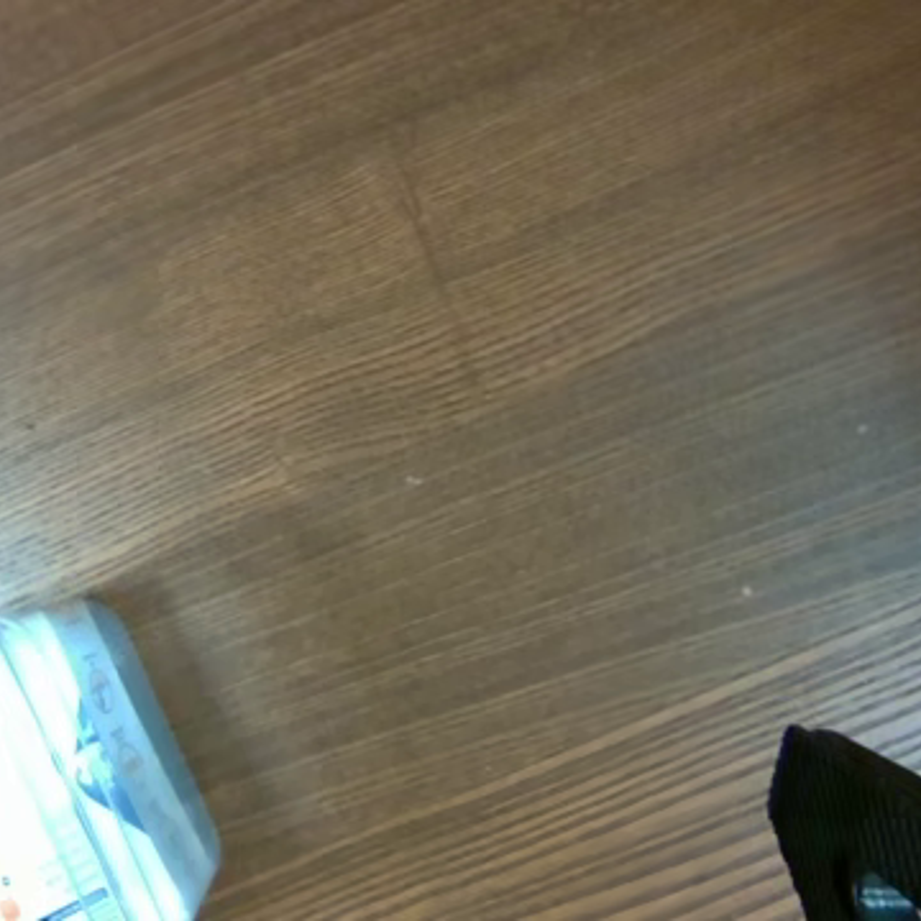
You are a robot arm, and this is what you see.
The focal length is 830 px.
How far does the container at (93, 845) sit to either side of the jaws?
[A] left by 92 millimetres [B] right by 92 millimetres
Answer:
[A]
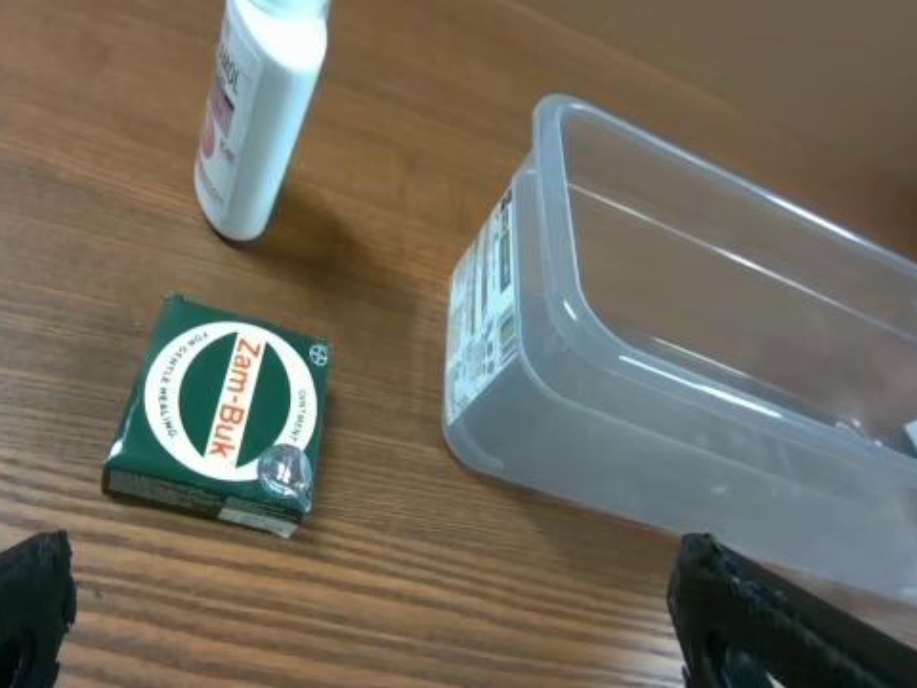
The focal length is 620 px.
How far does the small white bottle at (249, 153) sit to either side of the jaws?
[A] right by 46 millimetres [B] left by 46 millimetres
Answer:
[B]
